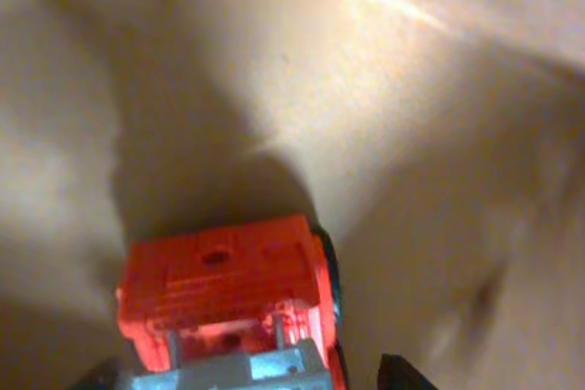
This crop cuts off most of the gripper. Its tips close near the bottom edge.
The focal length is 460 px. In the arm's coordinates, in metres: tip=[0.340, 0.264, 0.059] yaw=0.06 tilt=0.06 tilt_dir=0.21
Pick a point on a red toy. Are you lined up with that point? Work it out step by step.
Red toy: pixel (217, 280)
Spot straight below the gripper: (238, 382)
Offset right in the picture: about -0.004 m
Offset up in the picture: about 0.011 m
Picture right, in the arm's axes = (cos(yaw), sin(yaw)) = (cos(0.06), sin(0.06)) = (0.998, 0.060)
Picture up, in the arm's axes = (-sin(yaw), cos(yaw)) = (-0.060, 0.998)
Move = offset right * picture right + offset up * picture up = -0.004 * (0.998, 0.060) + 0.011 * (-0.060, 0.998) = (-0.005, 0.011) m
Target = tip + move = (0.340, 0.264) + (-0.005, 0.011) = (0.335, 0.275) m
Distance to move = sqrt((-0.005)^2 + 0.011^2) = 0.012 m
Lined up (within 0.02 m)? 0.012 < 0.02, so yes
